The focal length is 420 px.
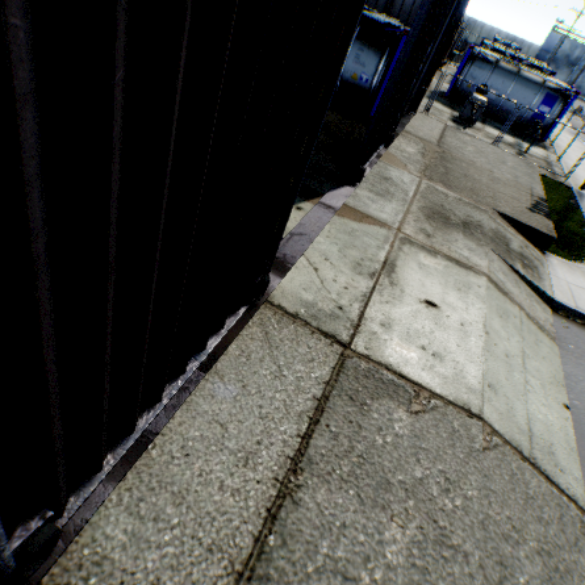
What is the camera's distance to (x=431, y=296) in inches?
328

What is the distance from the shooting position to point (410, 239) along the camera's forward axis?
32.5 ft

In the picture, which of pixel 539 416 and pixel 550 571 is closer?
pixel 550 571

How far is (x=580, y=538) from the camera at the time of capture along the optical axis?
19.4 ft

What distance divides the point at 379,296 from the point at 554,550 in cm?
443

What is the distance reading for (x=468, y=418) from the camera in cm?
613

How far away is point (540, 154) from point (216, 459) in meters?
26.3

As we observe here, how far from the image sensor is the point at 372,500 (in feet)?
15.4

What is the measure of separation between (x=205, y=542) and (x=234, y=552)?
290 millimetres

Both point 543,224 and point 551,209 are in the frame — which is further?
point 551,209

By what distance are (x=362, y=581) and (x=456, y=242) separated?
27.8 feet

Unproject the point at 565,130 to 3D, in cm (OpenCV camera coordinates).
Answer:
(2126, -1245, 3369)

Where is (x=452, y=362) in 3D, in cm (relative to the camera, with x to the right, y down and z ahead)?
(266, 118, 700)

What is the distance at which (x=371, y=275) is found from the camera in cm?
823

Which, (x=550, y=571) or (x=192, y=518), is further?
(x=550, y=571)

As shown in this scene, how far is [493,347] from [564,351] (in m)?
3.18

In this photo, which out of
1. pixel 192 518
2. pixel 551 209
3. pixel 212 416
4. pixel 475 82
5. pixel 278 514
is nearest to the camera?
pixel 192 518

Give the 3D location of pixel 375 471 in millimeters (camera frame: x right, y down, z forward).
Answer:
(991, 2162, 4978)

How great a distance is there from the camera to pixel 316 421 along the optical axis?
17.2ft

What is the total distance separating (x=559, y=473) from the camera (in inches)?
259

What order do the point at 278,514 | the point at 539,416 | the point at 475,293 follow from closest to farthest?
the point at 278,514
the point at 539,416
the point at 475,293

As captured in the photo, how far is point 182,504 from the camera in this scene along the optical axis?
4.02 meters

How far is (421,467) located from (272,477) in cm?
198
